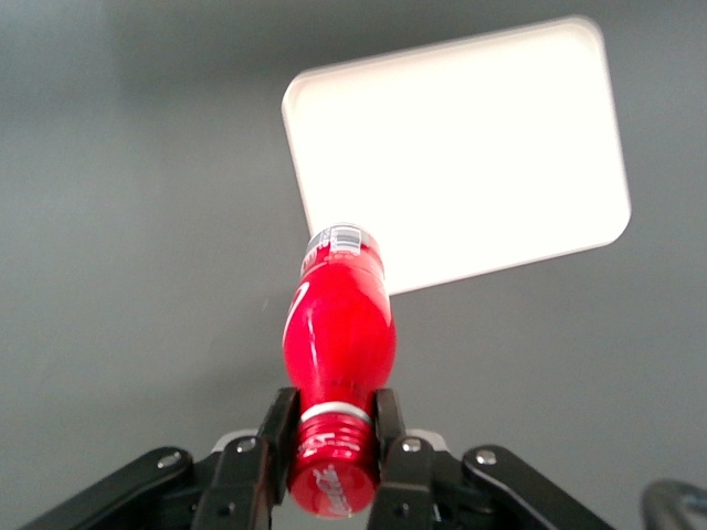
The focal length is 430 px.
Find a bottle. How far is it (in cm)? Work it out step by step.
Position in the image: (338, 330)
Endpoints: (287, 372), (390, 372)
Size in pixels = 390 - 287 = 103 px
True size ≈ 4.1 cm
Depth = focal length × true size / size in pixels = 430 × 4.1 / 103 = 17.1 cm
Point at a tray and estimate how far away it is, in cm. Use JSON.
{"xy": [498, 166], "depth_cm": 50.7}
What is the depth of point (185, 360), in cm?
50.1
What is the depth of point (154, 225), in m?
0.488
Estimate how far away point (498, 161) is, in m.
0.507
